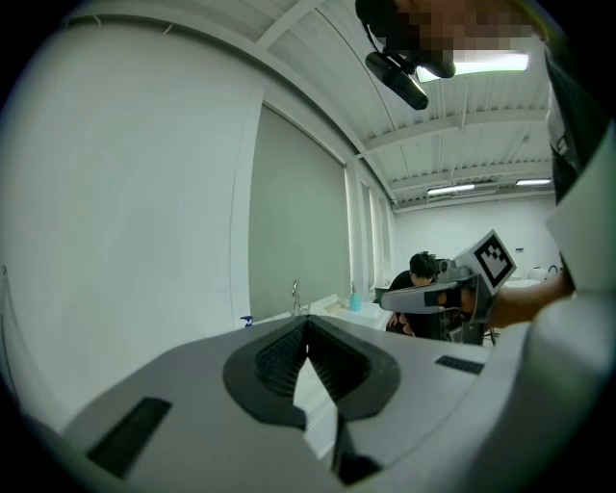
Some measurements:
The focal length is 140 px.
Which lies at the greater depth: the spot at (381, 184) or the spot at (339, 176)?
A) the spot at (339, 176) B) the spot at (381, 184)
B
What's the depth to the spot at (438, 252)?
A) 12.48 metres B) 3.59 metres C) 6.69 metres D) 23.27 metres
B
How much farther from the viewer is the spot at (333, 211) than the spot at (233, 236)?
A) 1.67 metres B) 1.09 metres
B
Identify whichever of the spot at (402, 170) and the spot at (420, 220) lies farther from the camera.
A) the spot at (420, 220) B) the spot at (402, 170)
A
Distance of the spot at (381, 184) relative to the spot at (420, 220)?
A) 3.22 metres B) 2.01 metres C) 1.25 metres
B
